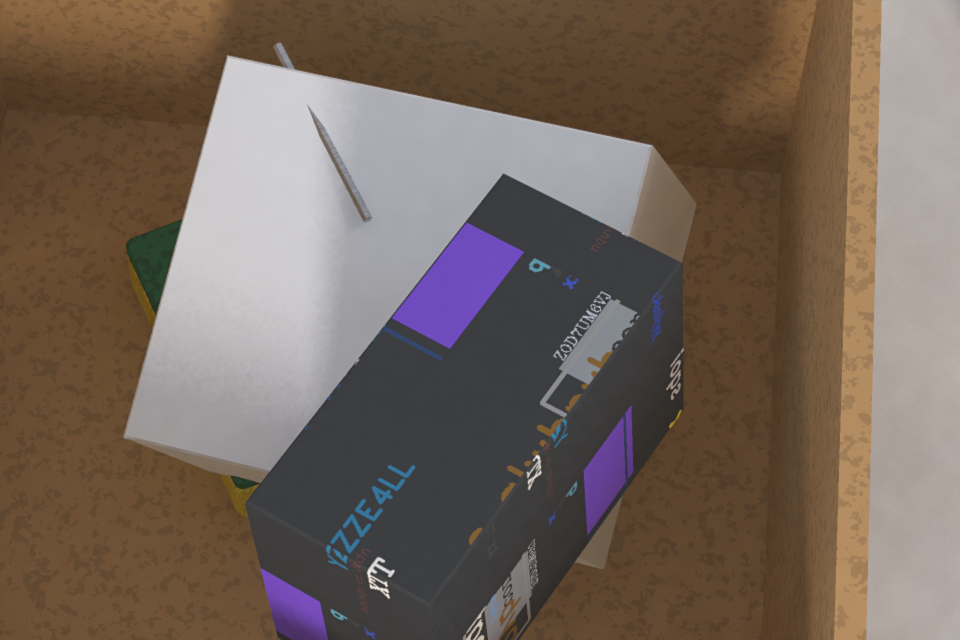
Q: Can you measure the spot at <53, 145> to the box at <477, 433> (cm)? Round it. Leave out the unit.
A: 35
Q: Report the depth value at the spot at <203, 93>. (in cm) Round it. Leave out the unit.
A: 111
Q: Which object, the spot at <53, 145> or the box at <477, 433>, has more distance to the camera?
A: spot at <53, 145>
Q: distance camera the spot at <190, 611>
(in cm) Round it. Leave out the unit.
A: 104
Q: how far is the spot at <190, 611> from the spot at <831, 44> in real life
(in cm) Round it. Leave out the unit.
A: 29
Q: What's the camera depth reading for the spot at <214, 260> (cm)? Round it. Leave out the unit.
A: 96
